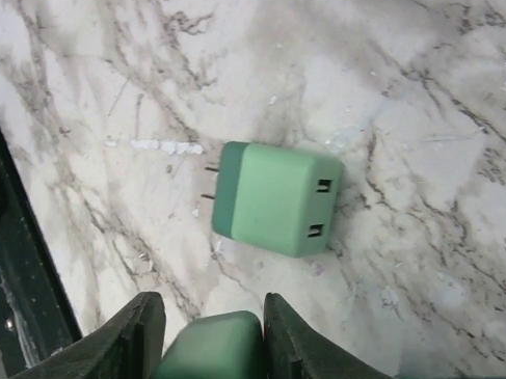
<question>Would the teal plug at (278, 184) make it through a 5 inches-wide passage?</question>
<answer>Yes</answer>
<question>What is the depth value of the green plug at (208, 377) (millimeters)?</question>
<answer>104 millimeters</answer>
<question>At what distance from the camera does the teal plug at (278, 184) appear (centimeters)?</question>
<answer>17.3 centimeters</answer>
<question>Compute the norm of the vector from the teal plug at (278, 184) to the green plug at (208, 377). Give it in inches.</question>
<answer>3.6 inches</answer>
